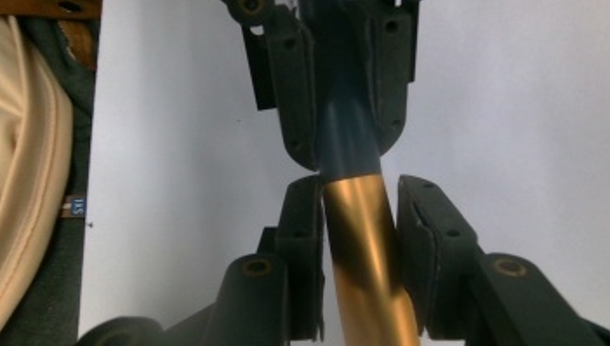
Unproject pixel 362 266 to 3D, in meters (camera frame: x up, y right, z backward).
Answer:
(-0.021, 0.013, -0.084)

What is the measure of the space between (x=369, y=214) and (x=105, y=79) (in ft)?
0.479

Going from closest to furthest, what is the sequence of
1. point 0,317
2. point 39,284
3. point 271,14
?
point 271,14 < point 0,317 < point 39,284

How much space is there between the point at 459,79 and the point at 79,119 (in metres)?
0.234

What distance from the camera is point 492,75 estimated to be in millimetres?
152

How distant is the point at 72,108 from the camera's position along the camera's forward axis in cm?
25.5

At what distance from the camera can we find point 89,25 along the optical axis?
28.9 centimetres

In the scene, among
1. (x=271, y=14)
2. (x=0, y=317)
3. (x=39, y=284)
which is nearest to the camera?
(x=271, y=14)

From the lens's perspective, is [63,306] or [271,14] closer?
[271,14]

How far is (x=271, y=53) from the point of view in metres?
0.078

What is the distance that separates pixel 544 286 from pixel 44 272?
10.16 inches

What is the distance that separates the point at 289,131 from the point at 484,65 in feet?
0.351

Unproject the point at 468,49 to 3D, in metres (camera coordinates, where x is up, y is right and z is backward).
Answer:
(0.052, 0.068, -0.155)

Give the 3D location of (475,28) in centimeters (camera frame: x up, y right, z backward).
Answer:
(6.1, 7.2, -15.6)

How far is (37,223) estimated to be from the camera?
0.222 metres

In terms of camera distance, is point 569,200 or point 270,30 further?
point 569,200

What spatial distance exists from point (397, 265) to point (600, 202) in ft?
0.357

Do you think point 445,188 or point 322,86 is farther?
point 445,188

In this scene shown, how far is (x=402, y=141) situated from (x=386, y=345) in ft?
0.300

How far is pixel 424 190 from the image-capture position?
0.087 meters

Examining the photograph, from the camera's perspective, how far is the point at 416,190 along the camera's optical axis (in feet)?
0.284

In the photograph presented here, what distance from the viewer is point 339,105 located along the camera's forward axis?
0.284 ft

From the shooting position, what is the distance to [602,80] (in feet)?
0.480
